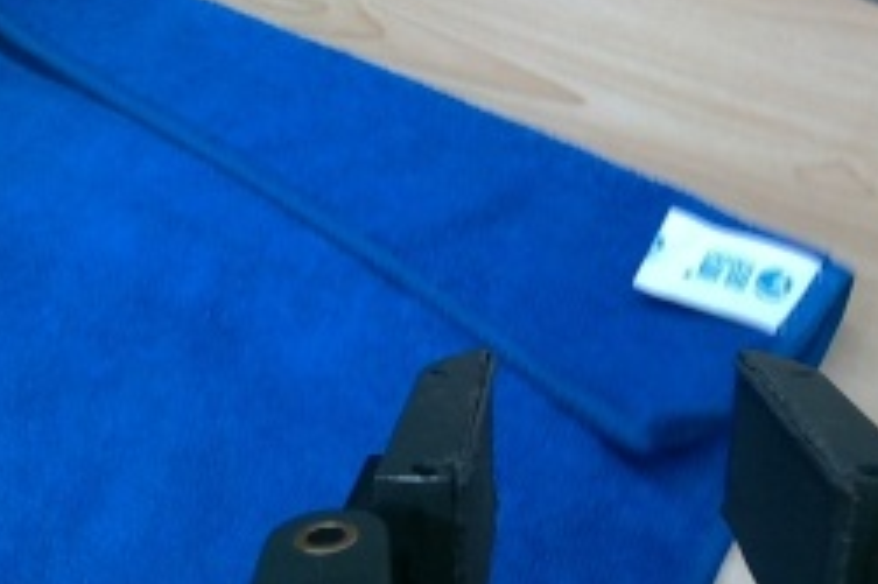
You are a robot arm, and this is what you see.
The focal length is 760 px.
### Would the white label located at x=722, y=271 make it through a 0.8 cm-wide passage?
no

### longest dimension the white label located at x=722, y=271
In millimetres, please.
34

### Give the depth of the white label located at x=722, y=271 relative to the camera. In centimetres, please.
16.5

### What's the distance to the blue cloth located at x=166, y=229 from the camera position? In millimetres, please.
204

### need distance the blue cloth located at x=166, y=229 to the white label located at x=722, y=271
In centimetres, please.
14.7

